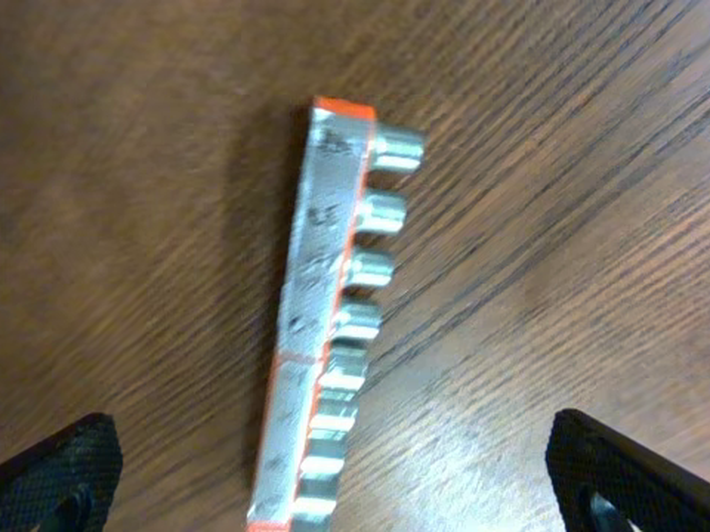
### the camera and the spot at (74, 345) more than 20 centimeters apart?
No

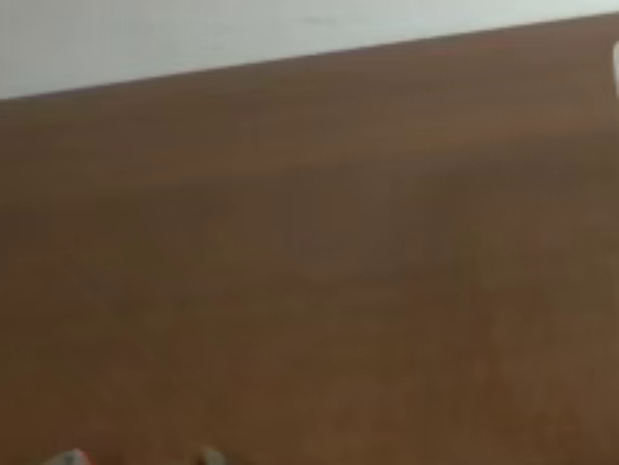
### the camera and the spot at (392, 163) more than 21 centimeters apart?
Yes

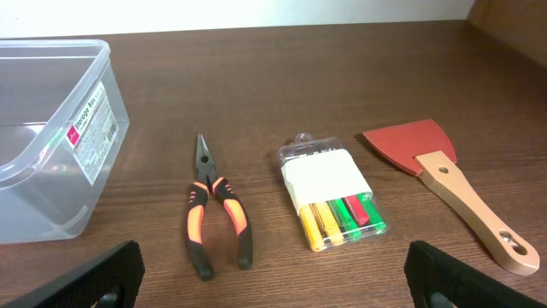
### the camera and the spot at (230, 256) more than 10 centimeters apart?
Yes

